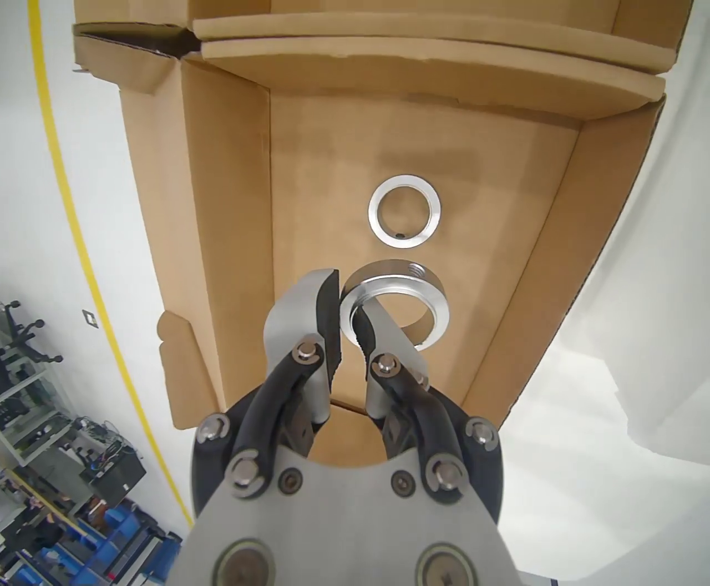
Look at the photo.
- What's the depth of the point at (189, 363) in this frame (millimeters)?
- Around 350 mm.
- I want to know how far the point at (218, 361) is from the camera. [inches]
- It's about 10 in away.
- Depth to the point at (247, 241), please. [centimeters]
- It's 22 cm away.
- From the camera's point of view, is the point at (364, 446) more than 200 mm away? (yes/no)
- Yes.
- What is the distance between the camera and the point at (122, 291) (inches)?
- The camera is 61 in from the point at (122, 291).
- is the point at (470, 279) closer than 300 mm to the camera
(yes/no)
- Yes.
